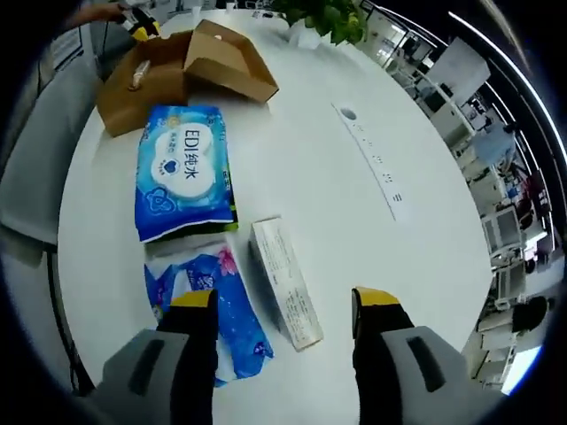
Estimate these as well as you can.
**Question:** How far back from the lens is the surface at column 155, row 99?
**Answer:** Roughly 19.2 centimeters.

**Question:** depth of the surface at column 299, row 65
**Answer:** It's 41.7 centimeters away.

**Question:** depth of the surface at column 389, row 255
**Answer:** Roughly 25.2 centimeters from the viewpoint.

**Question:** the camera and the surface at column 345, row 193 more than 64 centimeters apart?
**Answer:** no

